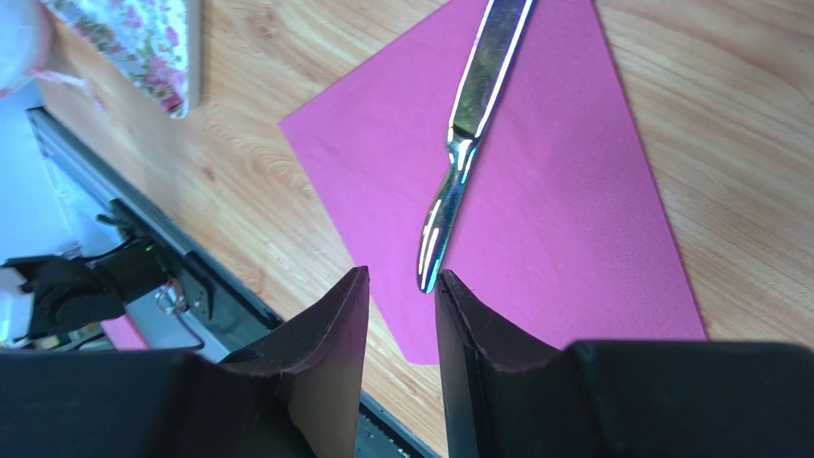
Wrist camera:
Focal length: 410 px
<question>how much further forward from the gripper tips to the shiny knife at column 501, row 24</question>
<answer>About 90 mm</answer>
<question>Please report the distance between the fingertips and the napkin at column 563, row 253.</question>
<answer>About 96 mm</answer>
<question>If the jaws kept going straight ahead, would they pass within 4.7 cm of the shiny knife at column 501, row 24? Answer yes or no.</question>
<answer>No</answer>
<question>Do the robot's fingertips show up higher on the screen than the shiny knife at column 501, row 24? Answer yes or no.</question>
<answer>No</answer>
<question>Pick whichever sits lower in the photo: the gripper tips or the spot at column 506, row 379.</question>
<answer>The spot at column 506, row 379</answer>
